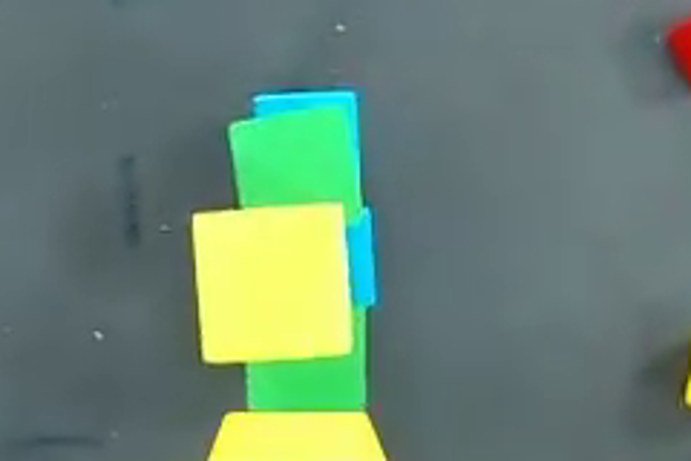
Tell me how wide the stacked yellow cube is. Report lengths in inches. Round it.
about 1 in

